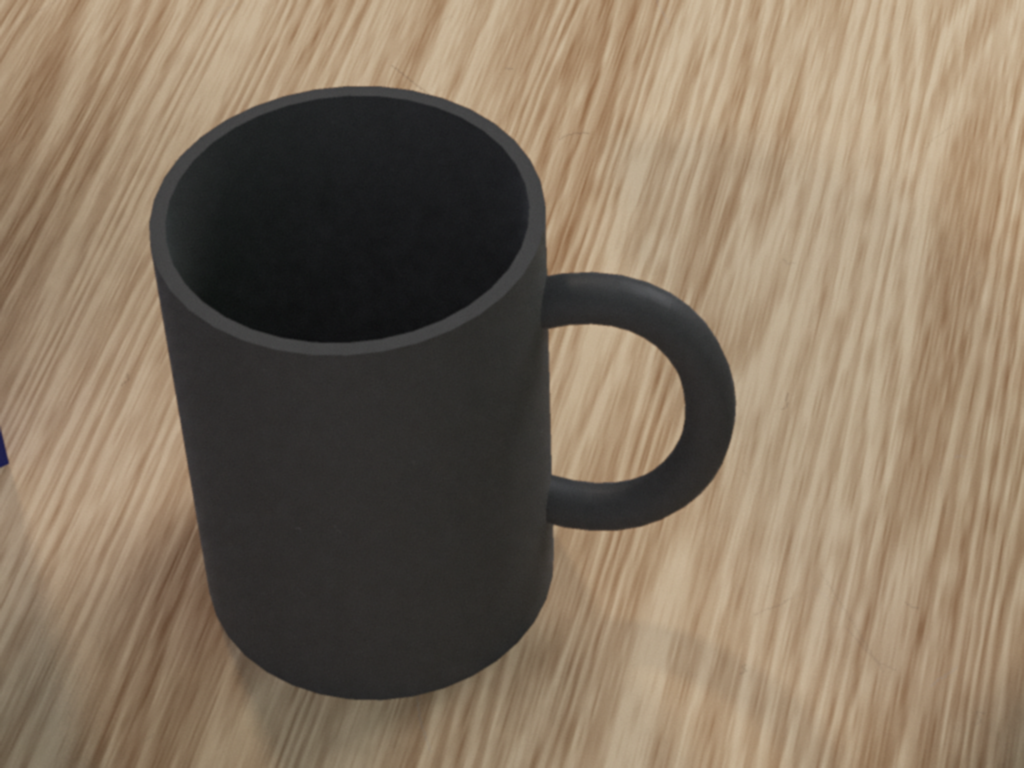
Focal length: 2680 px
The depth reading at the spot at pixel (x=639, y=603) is 56 cm.
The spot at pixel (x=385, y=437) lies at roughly 49 cm from the camera.
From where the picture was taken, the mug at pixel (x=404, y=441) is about 49 cm away.
